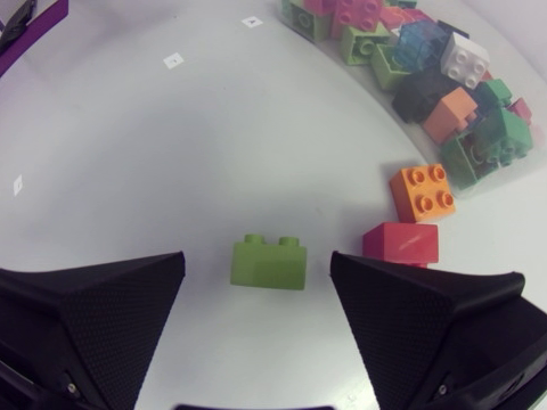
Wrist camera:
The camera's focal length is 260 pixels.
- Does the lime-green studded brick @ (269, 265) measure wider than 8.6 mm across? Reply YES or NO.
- YES
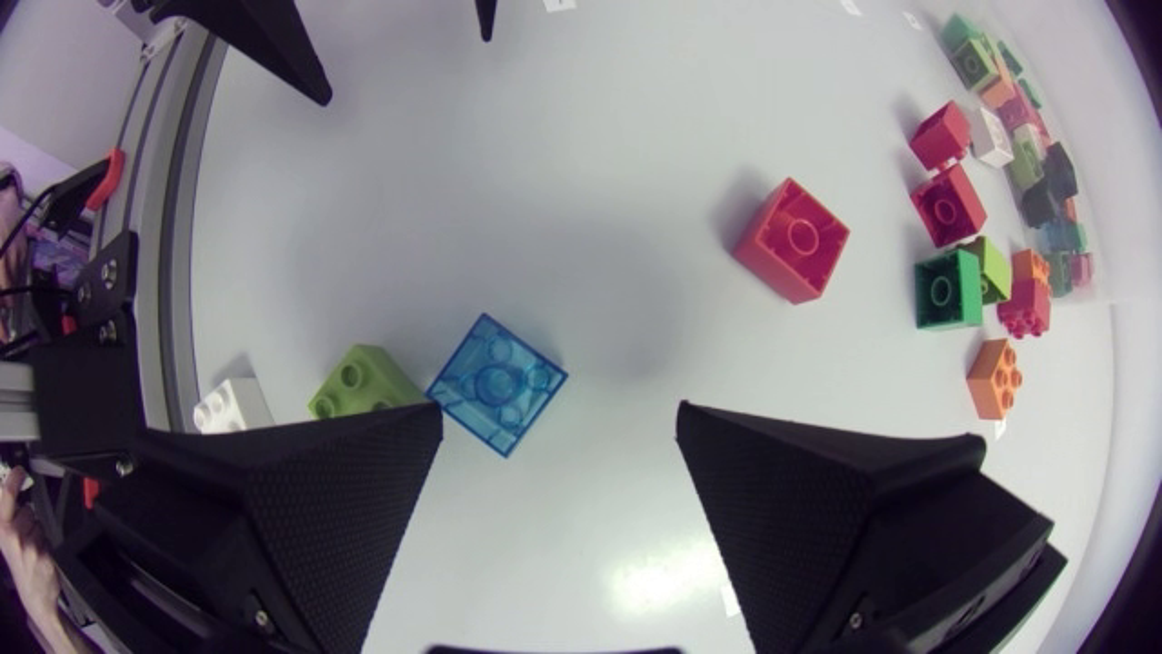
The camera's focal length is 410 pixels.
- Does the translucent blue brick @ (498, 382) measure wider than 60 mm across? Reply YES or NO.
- NO
